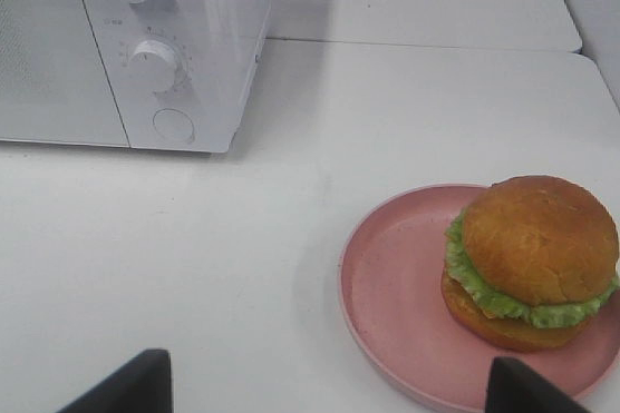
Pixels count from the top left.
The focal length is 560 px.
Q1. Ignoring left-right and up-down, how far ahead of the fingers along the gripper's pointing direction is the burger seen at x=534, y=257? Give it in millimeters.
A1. roughly 209 mm

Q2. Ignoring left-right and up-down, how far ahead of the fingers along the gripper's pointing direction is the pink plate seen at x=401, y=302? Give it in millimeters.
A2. roughly 271 mm

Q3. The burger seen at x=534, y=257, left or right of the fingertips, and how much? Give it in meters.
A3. right 0.124 m

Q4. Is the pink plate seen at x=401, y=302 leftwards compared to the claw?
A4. nope

